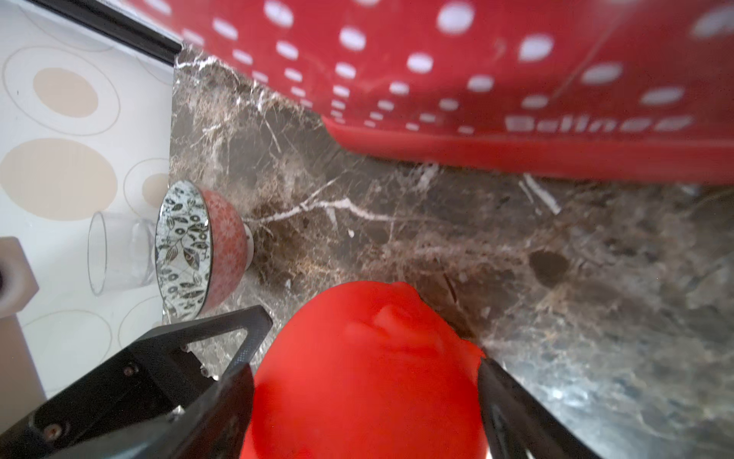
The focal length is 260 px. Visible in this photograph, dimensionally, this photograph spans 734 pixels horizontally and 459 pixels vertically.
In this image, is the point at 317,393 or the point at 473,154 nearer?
the point at 317,393

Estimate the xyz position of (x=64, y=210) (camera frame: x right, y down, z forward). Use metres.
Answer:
(-0.423, -0.023, 0.359)

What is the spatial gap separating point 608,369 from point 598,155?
0.291 ft

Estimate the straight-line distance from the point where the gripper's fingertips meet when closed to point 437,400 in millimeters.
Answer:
25

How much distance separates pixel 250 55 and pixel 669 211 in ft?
0.545

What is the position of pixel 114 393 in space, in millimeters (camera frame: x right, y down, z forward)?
(-133, 81, 135)

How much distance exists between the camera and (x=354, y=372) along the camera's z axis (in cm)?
8.7

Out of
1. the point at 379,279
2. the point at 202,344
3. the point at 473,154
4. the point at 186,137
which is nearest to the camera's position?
the point at 473,154

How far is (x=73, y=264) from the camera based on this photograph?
37.0 cm

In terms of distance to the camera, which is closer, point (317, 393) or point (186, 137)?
point (317, 393)

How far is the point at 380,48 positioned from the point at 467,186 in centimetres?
10.4

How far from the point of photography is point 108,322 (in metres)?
0.406

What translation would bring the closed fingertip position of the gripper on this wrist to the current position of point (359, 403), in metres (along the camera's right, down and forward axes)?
(-0.003, 0.001, -0.014)

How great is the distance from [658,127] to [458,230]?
0.289 ft

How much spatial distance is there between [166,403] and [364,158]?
0.193 m

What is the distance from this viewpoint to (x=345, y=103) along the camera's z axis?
0.104 meters

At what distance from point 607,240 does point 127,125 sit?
58.7cm

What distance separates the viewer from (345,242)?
0.197 metres

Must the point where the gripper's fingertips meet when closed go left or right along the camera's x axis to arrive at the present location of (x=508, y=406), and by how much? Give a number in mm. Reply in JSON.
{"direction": "right", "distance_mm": 41}

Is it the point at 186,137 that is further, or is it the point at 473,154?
the point at 186,137

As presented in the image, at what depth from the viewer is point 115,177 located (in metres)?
0.399

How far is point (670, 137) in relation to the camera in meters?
0.074

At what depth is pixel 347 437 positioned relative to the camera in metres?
0.077

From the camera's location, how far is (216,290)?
0.208 meters

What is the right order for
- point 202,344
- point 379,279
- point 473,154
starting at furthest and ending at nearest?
point 202,344, point 379,279, point 473,154

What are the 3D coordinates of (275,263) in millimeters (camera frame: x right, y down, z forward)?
(-87, 31, 245)

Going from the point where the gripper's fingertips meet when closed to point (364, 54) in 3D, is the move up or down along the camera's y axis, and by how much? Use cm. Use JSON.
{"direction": "up", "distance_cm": 9.2}
